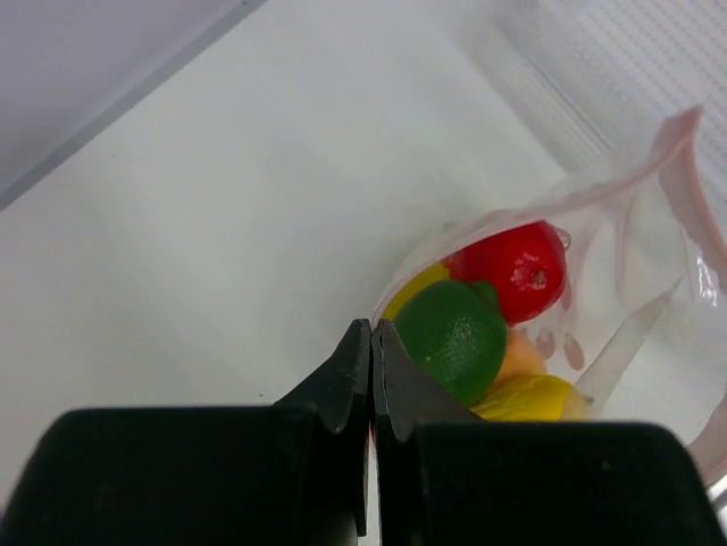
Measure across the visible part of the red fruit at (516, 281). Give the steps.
Physical size ≈ 5.6 cm
Opposite edges: (495, 236), (533, 318)
Size in pixels = sqrt((533 - 495)^2 + (318 - 236)^2) = 90 px
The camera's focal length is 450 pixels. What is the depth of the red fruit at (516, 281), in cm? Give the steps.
Distance = focal length * physical size / size in pixels = 450 * 5.6 / 90 = 28.0 cm
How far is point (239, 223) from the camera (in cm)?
50.0
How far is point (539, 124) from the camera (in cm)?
48.3
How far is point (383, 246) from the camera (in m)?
0.48
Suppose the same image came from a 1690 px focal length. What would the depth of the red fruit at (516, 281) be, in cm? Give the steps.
Distance = focal length * physical size / size in pixels = 1690 * 5.6 / 90 = 105.2 cm
